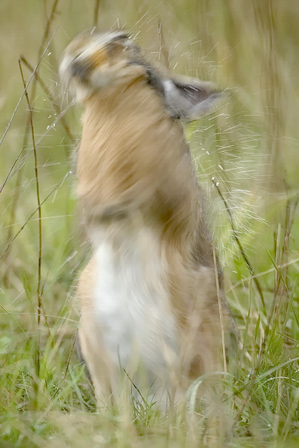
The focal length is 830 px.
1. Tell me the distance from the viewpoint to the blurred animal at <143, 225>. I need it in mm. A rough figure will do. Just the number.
885
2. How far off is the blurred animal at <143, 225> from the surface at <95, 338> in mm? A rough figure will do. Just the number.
146
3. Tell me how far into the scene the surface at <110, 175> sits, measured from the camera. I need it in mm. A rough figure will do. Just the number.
878
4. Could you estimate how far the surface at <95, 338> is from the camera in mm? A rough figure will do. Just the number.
932
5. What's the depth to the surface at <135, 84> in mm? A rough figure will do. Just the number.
896
